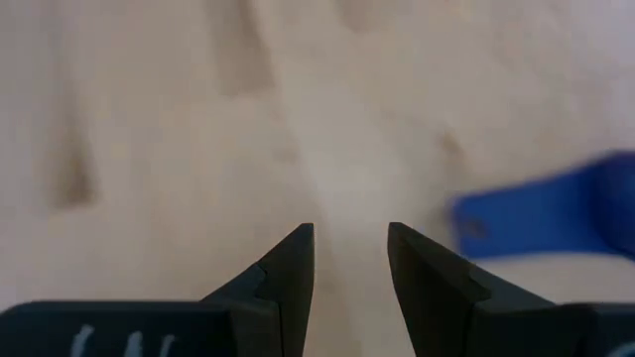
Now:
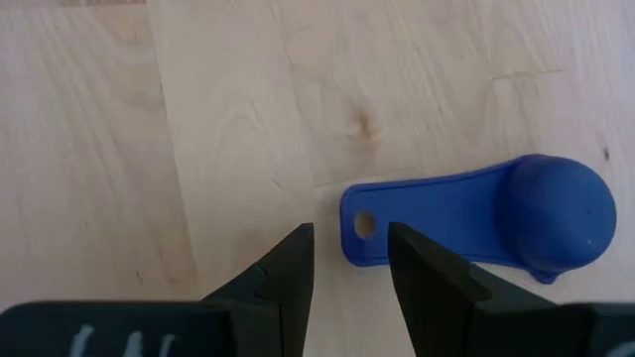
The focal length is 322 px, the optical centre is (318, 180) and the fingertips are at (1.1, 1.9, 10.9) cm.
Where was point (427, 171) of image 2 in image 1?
[519, 176]
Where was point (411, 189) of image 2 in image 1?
[508, 193]
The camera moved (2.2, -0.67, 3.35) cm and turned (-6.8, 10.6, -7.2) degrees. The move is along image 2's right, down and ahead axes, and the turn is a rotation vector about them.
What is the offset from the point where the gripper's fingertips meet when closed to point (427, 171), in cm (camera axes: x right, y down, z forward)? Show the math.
Match in image 1: (519, 176)
Lens distortion: small, but there's too little parallax to triangulate reliably
Depth by eye ≈ 13.6 cm
Right of the camera = (x − centre x) × depth ÷ focal length = (427 − 318) × 13.6 ÷ 322 = 4.6 cm
Down from the camera = (y − centre y) × depth ÷ focal length = (171 − 180) × 13.6 ÷ 322 = -0.4 cm
Offset = (right, down, depth) − fingertips = (4.6, -0.4, 13.6) − (1.1, 1.9, 10.9) = (3.5, -2.3, 2.7) cm
Is that point where the fingertips would close? no
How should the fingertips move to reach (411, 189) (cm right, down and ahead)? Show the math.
Match in image 1: (508, 193)
Lens distortion: small, but there's too little parallax to triangulate reliably
Depth by eye ≈ 12.8 cm
Right of the camera = (x − centre x) × depth ÷ focal length = (411 − 318) × 12.8 ÷ 322 = 3.7 cm
Down from the camera = (y − centre y) × depth ÷ focal length = (189 − 180) × 12.8 ÷ 322 = 0.4 cm
Offset = (right, down, depth) − fingertips = (3.7, 0.4, 12.8) − (1.1, 1.9, 10.9) = (2.6, -1.5, 1.9) cm
Is that point where the fingertips would close? no
